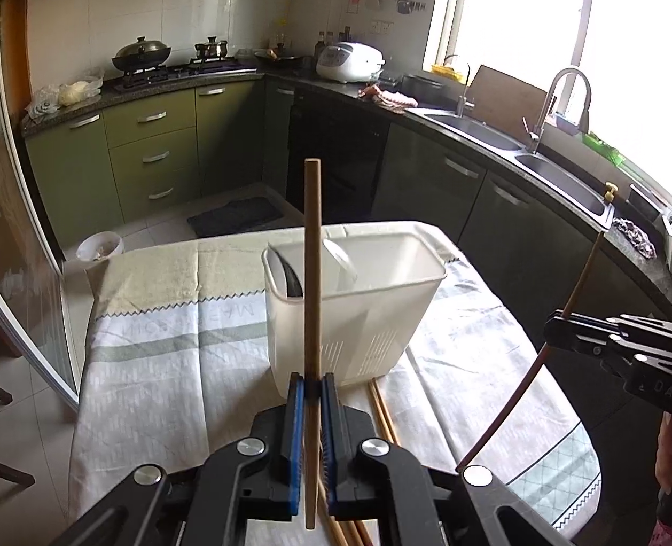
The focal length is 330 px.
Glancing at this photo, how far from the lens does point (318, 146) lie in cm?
144.0

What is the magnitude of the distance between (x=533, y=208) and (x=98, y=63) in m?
2.160

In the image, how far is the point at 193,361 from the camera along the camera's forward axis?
337mm

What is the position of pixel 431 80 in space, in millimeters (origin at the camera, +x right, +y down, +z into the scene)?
(472, -934, 1352)

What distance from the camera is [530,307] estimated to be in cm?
91.3

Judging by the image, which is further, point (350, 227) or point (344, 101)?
point (344, 101)

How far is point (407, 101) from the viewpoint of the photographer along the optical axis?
3.777 feet

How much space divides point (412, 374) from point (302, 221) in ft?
4.954

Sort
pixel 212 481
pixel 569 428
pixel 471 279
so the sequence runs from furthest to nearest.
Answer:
pixel 471 279
pixel 569 428
pixel 212 481

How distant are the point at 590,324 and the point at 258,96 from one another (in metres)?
1.826

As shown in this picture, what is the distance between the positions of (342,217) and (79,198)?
132.4 cm

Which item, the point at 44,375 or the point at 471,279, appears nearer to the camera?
the point at 471,279

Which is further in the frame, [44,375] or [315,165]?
[44,375]

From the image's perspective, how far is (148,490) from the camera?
0.174 feet

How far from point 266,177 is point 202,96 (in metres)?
0.663

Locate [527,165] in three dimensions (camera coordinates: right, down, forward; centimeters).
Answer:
(70.8, -40.7, 102.2)

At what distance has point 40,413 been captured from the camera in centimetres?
76.8

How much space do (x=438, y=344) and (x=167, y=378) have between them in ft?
1.096

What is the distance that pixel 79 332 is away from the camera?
3.512 feet

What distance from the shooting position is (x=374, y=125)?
1.154m

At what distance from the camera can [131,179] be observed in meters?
1.401

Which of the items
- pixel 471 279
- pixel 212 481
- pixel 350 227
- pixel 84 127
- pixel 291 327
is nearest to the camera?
pixel 212 481

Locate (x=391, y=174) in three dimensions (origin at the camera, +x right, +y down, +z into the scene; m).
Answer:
(0.210, -0.370, 1.192)
